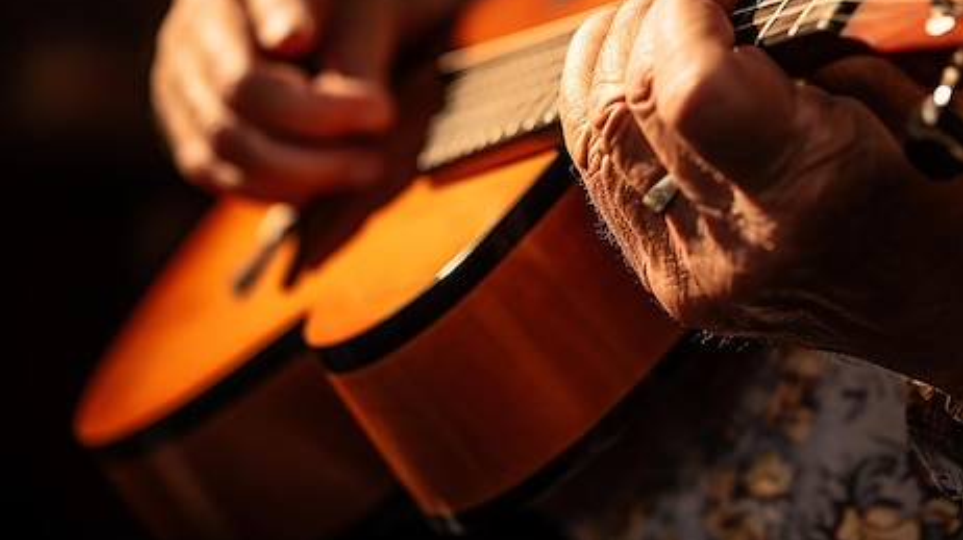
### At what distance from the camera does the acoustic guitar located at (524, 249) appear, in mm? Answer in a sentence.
The camera is separated from the acoustic guitar located at (524, 249) by 1034 millimetres.

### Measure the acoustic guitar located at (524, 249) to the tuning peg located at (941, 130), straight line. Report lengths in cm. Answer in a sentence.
The straight-line distance between the acoustic guitar located at (524, 249) and the tuning peg located at (941, 130) is 30.1 centimetres.

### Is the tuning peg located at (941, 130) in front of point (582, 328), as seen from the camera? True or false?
True

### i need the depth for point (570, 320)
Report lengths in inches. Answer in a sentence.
Relative to the camera, point (570, 320) sits at a depth of 41.2 inches.

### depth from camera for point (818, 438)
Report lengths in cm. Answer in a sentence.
The distance between the lens and point (818, 438) is 110.4 centimetres.

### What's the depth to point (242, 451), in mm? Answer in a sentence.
The depth of point (242, 451) is 1269 millimetres.

